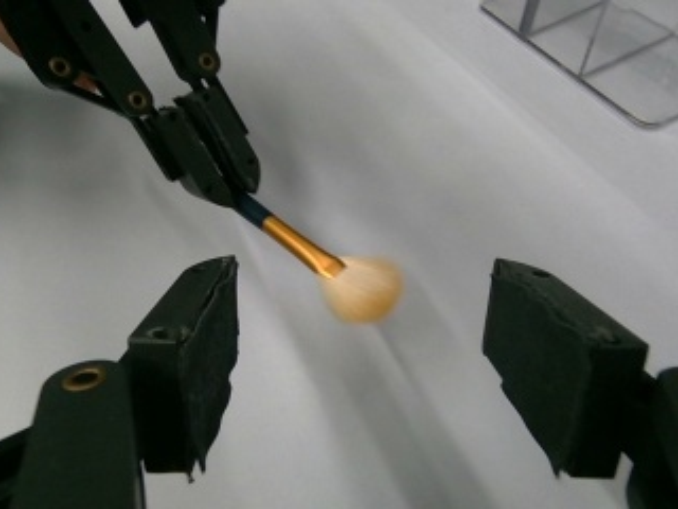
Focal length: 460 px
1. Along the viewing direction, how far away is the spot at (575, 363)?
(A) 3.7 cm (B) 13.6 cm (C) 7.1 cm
C
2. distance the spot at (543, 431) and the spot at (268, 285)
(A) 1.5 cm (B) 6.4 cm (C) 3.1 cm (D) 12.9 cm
D
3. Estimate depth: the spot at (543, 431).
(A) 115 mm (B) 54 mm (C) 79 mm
C
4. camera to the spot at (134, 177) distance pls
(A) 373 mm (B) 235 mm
B
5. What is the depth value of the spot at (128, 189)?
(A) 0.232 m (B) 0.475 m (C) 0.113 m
A
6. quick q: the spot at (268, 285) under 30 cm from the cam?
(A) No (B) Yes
B
